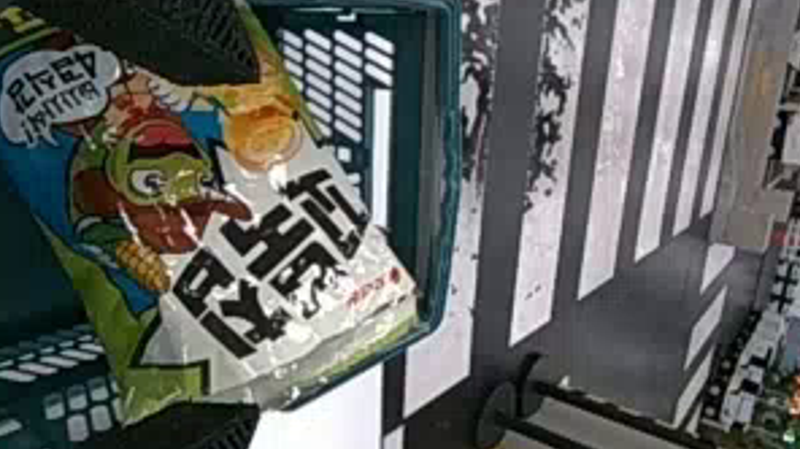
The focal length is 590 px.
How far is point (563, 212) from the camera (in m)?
2.796
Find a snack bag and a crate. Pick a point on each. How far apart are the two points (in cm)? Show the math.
Snack bag: at (244, 282), depth ≈ 25.9 cm
Crate: at (363, 22), depth ≈ 34.7 cm
Gap across the image ≈ 15.3 cm
Depth gap = 34.7 − 25.9 = 8.8 cm
Total distance = √(gap across the image² + depth gap²) = √(15.3² + 8.8²) = 17.7 cm
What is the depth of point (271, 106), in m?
0.308
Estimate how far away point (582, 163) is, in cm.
285.6
